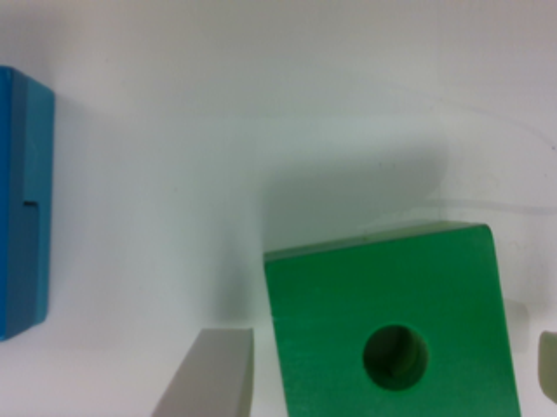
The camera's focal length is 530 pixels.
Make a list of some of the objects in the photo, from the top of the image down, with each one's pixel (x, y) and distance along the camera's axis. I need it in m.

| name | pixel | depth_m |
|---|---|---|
| blue plastic block | [26, 106] | 0.143 |
| green block with hole | [411, 322] | 0.137 |

